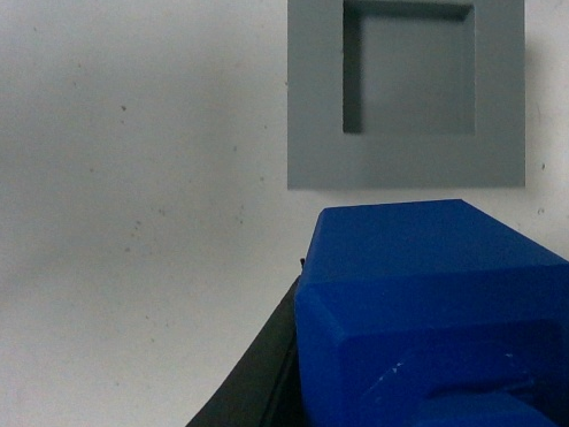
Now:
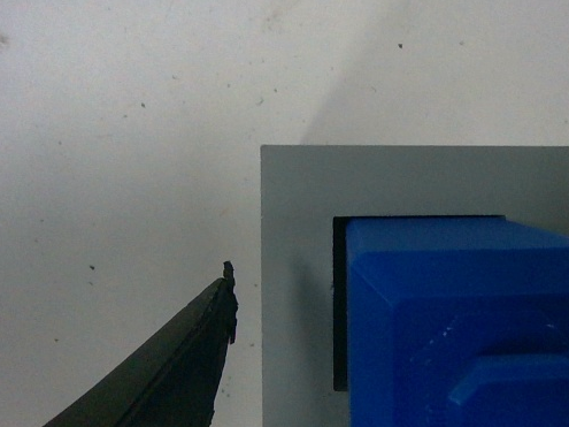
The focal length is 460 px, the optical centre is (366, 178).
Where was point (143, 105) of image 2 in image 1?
out of view
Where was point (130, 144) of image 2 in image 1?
[158, 3]
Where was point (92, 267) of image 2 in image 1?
[123, 108]
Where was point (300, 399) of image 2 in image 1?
[314, 148]
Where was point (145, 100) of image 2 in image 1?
out of view
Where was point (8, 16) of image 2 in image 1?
out of view
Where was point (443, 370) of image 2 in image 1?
on the gripper
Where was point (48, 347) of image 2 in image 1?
[84, 175]
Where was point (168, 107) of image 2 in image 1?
out of view
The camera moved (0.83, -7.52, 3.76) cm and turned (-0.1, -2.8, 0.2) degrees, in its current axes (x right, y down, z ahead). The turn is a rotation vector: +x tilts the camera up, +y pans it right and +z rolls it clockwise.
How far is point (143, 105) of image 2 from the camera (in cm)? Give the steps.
Match in image 1: out of view, so can't triangulate
Estimated depth ≈ 20.2 cm
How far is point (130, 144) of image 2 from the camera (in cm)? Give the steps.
Match in image 1: (158, 3)
Lens distortion: small
With the camera's turn undone = (158, 3) rotated by (0.1, 2.8, -0.2) degrees = (184, 6)
Disparity in y = 6 - 144 = -138 px
Pixels from centre = 6 - 178 = -172 px
Depth = (focal length * move down - pixels from centre * move ahead) / disparity = (460 * (-7.52) - (-172) * 3.76) / (-138) = (-3459.2 - (-646.72)) / (-138) = -2812.48 / (-138) = 20.4 cm
